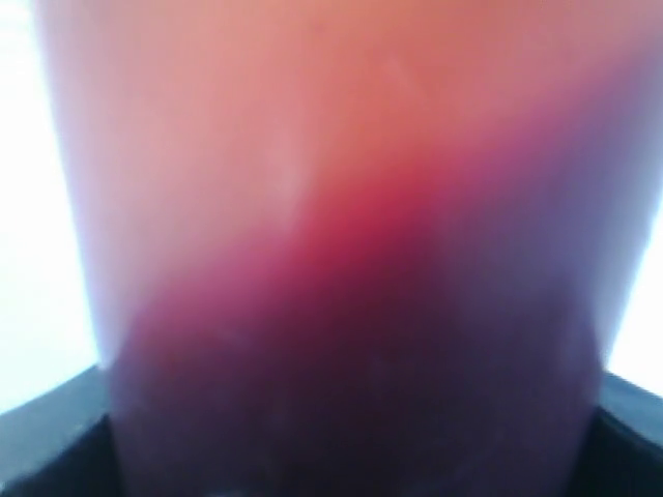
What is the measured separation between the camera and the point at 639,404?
7.5 centimetres

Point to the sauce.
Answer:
(352, 405)

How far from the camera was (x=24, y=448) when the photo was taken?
2.44 inches

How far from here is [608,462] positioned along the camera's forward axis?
0.072m

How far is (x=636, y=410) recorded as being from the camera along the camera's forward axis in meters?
0.074

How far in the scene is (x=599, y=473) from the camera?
2.90 inches

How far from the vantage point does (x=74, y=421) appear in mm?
69
